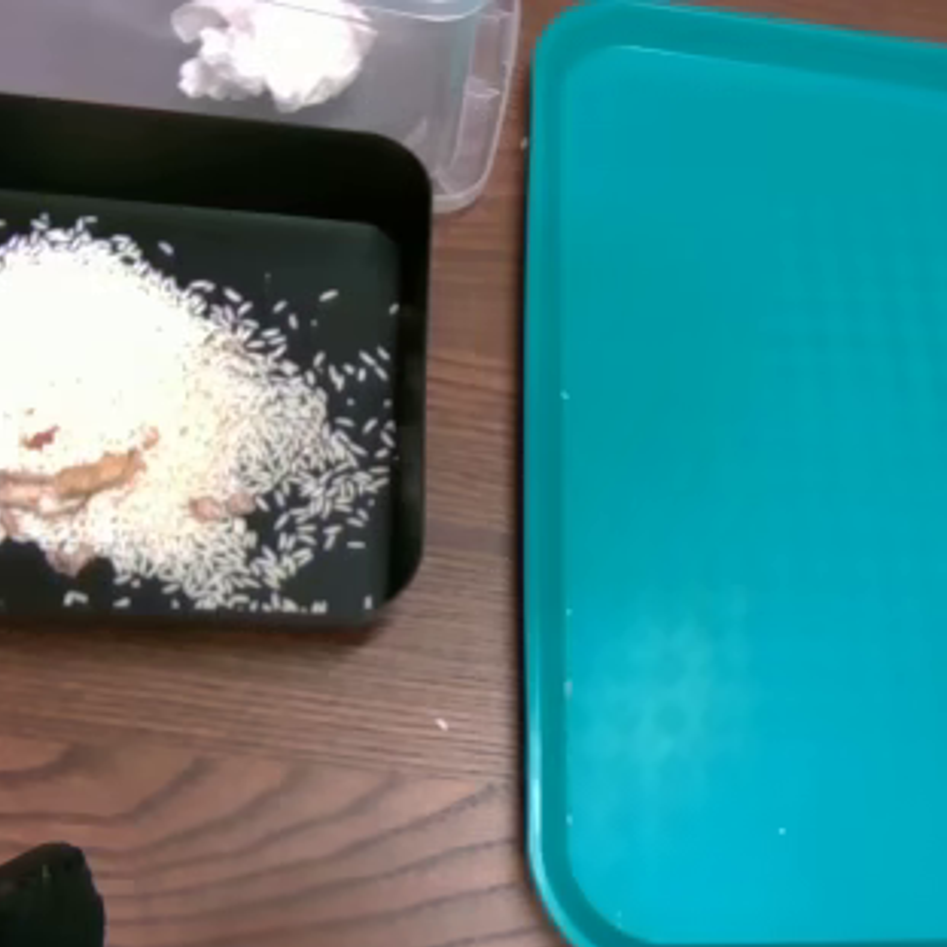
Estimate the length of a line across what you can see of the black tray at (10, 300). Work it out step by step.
Actual size: about 17.7 cm
Edges: (0, 610), (17, 99)
Size in the image = sqrt((17 - 0)^2 + (610 - 99)^2) = 511 px
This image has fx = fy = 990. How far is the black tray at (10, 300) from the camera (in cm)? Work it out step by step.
Depth = focal length * actual size / size in the image = 990 * 17.7 / 511 = 34.3 cm
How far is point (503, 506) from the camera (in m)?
0.368
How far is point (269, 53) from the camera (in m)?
0.378
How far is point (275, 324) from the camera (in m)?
0.372
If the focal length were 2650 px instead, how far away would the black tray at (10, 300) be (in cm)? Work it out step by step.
Depth = focal length * actual size / size in the image = 2650 * 17.7 / 511 = 91.8 cm
